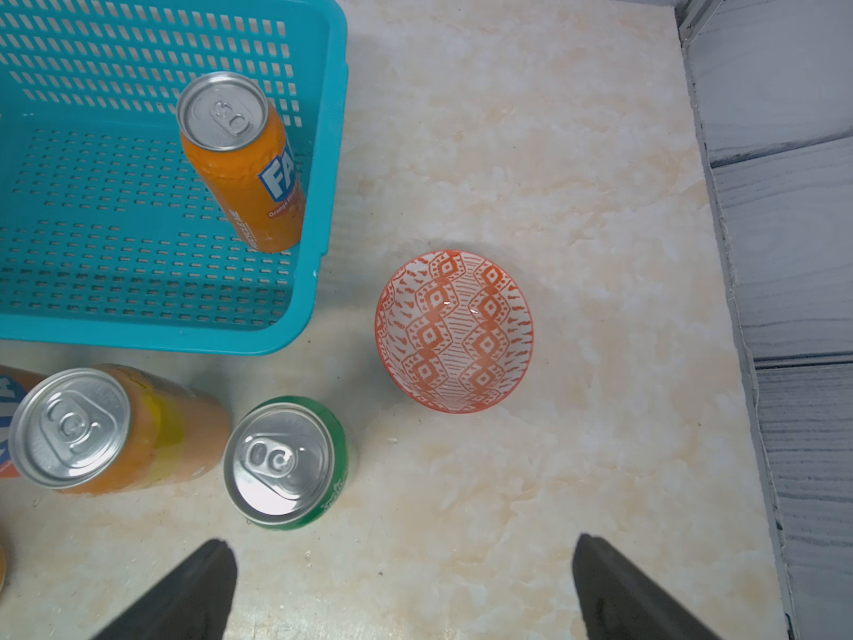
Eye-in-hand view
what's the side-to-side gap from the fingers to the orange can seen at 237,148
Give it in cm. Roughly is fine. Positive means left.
10
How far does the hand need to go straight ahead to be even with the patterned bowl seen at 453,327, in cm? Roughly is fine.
21
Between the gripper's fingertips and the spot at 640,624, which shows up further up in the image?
the gripper's fingertips
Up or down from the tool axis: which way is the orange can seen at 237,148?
up
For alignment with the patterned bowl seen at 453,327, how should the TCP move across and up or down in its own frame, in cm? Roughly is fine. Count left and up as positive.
[-4, -4]
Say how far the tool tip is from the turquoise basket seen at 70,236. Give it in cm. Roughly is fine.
39
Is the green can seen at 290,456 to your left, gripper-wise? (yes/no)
yes
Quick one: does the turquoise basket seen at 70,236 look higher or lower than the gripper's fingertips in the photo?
higher
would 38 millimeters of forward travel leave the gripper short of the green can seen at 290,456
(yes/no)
yes
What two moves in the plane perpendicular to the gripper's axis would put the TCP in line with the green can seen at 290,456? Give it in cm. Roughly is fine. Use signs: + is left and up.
[6, -4]
